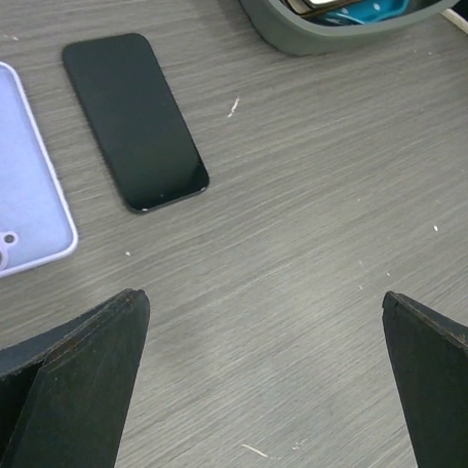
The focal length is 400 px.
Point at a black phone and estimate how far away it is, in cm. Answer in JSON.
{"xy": [132, 113], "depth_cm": 32.3}
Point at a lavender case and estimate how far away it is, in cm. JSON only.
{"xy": [9, 225], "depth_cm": 28.4}
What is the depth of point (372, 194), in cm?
40.1
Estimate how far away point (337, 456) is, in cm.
34.7
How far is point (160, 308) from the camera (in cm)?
31.4
